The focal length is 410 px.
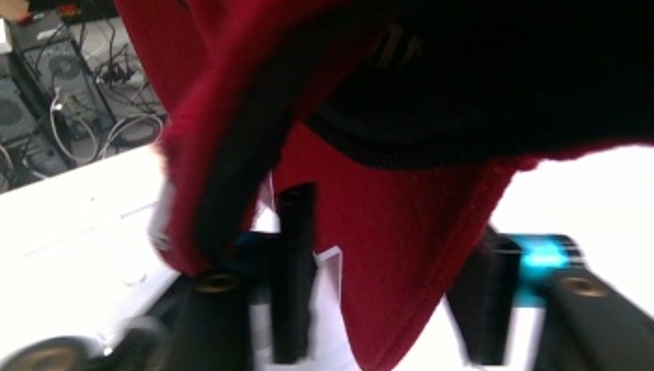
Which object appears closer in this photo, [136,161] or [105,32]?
[136,161]

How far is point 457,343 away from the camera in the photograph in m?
0.186

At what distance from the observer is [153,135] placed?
146.3cm

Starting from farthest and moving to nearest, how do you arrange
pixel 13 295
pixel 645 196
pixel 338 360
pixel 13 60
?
pixel 13 60 → pixel 645 196 → pixel 13 295 → pixel 338 360

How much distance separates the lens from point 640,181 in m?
0.256

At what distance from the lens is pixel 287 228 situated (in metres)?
0.087

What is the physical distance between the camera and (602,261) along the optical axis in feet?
0.701

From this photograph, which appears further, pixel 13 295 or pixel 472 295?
pixel 13 295

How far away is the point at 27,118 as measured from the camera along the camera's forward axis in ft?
3.857

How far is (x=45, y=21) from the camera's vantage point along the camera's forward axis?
140.7 centimetres

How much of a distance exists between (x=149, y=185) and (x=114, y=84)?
1681 mm

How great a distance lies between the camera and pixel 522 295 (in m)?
0.078

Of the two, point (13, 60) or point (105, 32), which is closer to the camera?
point (13, 60)

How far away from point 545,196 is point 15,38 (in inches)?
63.46

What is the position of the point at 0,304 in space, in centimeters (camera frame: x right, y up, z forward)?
(-17.7, -6.5, 22.1)

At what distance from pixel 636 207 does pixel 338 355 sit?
203 mm

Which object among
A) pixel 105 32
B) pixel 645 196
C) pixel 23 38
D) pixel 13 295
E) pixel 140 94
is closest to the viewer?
pixel 13 295

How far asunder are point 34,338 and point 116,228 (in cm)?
7.4

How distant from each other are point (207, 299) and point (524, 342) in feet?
0.561

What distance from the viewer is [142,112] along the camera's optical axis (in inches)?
61.65

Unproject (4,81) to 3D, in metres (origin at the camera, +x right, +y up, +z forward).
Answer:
(-0.861, 0.278, 1.105)

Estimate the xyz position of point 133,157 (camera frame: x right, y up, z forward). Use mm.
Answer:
(-158, 23, 334)

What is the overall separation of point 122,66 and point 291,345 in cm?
199.8
